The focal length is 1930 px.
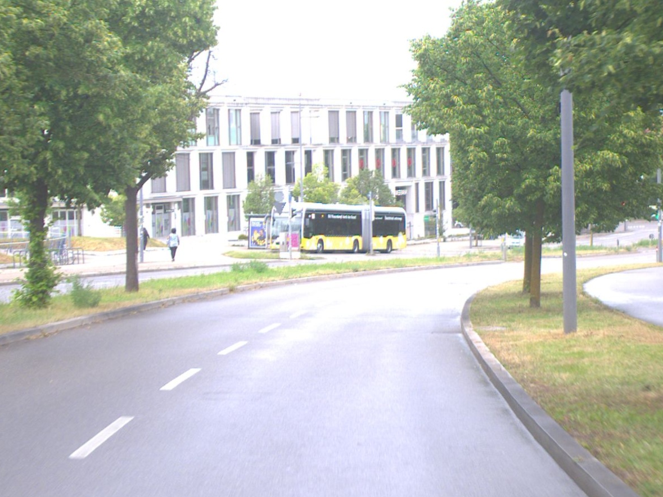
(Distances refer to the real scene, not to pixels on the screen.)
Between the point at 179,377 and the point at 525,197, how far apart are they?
48.8 ft

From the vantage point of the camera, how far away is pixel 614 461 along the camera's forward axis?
1225 centimetres

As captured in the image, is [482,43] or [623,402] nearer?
[623,402]

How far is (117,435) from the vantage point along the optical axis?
1461 cm

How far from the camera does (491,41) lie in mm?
34323

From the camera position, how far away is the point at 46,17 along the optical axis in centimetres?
2599

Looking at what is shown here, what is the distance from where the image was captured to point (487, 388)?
19.1 meters

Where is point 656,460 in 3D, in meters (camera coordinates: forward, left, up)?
(12.41, -2.09, -1.35)

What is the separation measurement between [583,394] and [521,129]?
58.2 feet

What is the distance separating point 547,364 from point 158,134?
2368 cm

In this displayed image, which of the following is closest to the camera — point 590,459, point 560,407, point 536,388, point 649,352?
point 590,459

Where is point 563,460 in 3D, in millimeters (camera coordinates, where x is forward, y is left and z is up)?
(13235, -1591, -1447)

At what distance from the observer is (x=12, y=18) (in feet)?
80.4

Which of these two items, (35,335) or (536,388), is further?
(35,335)

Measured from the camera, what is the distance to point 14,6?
80.3 feet

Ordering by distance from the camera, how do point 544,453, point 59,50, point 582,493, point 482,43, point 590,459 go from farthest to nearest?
point 482,43 → point 59,50 → point 544,453 → point 590,459 → point 582,493

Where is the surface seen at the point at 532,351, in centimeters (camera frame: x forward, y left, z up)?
(2347, -244, -125)

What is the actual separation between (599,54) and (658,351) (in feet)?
22.7

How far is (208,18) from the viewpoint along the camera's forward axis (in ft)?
114

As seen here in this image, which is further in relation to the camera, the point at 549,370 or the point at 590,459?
the point at 549,370

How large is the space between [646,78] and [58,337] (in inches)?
634

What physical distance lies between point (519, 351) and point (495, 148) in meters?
10.7

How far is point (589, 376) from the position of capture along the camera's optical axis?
63.6 ft
